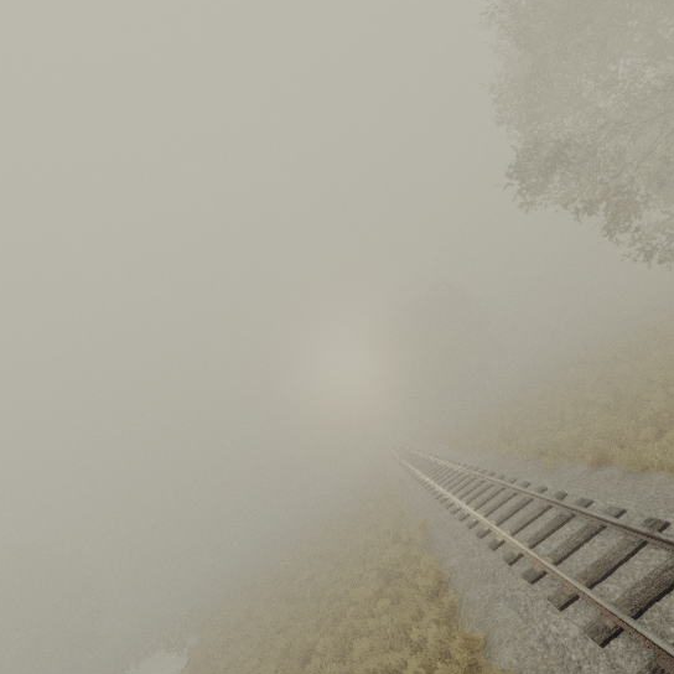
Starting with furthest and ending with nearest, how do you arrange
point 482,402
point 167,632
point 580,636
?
point 482,402 > point 167,632 > point 580,636

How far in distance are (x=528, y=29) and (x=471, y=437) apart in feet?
76.1

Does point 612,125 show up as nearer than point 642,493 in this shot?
No

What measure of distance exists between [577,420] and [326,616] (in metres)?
12.7

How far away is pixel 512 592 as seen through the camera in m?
8.44

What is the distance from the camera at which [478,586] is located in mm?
9714

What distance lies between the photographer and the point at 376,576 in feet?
50.7

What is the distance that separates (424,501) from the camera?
20.5 metres

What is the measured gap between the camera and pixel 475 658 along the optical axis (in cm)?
757

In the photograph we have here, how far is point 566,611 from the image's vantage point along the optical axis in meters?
6.83

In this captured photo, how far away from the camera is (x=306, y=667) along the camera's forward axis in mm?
11974

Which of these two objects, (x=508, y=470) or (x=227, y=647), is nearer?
(x=508, y=470)

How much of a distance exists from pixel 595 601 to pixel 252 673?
1339cm

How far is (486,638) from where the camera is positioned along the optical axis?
25.8 ft

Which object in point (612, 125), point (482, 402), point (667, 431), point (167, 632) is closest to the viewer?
point (667, 431)

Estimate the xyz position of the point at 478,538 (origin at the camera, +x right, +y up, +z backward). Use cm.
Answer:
(416, -586, -1182)

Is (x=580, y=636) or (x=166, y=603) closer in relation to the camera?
(x=580, y=636)

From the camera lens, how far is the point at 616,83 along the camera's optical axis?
1578cm

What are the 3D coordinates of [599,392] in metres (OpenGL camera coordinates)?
(12.77, -2.64, -19.32)
